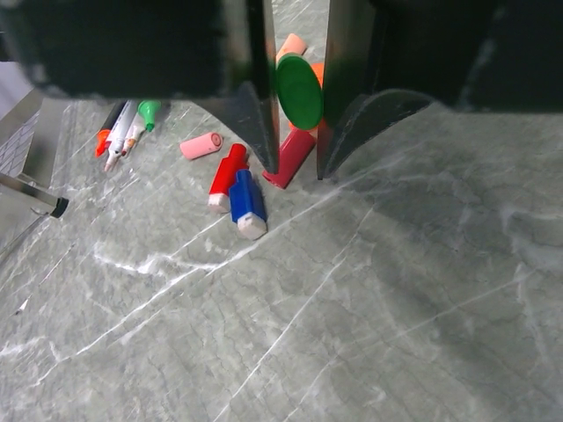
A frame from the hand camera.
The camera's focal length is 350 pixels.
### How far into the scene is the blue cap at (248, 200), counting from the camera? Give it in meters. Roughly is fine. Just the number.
0.17

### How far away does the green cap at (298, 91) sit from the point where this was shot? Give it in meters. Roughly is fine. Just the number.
0.12

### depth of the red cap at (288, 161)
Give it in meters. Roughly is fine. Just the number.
0.17

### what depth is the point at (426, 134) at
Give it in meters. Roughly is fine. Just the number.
0.14

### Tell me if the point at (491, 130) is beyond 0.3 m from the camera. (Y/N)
N

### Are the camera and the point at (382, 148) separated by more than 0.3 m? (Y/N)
N

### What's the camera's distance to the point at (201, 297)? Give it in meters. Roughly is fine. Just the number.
0.17

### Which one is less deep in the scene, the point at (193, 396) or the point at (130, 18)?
point at (130, 18)

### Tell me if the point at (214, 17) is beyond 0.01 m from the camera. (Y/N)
Y

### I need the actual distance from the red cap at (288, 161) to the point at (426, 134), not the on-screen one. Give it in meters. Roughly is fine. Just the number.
0.06

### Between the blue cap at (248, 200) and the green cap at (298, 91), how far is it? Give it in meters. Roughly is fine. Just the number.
0.06

